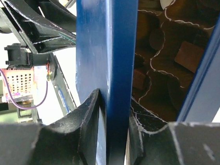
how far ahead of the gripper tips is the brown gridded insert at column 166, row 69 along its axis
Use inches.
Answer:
0.7 inches
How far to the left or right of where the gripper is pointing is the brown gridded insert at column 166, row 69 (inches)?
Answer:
2.0 inches to the right
